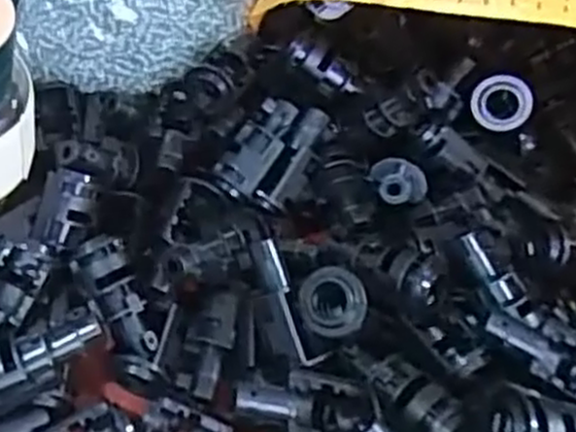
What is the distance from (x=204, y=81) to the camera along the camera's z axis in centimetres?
34.7

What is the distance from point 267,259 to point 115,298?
6.5cm

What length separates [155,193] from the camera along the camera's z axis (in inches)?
14.01

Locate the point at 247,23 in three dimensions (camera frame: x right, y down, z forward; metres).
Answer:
(-0.021, -0.099, 0.388)

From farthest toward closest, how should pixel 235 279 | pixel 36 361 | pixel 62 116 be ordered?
pixel 62 116 → pixel 235 279 → pixel 36 361

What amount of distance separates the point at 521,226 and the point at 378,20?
0.129 meters

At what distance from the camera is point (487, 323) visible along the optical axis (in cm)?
32.1

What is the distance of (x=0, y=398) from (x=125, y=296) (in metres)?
0.062

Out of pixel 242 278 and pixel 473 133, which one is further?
pixel 473 133

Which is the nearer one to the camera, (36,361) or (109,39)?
(36,361)

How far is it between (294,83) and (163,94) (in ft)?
0.213

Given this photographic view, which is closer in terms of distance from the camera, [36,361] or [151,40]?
[36,361]

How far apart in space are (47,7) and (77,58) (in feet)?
0.096

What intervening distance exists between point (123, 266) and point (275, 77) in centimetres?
12.2

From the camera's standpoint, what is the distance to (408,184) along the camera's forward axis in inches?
14.05

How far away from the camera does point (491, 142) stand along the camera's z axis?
39.7 centimetres

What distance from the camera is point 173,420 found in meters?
0.319

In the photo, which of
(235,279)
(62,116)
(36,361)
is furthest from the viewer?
(62,116)

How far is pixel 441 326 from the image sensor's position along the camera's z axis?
34.8 centimetres

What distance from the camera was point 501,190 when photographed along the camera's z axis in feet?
1.273

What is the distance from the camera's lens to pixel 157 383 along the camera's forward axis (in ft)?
1.028

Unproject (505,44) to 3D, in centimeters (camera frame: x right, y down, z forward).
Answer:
(12.2, -9.9, 45.0)

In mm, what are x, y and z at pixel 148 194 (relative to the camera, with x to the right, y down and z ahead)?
(-66, -10, 356)
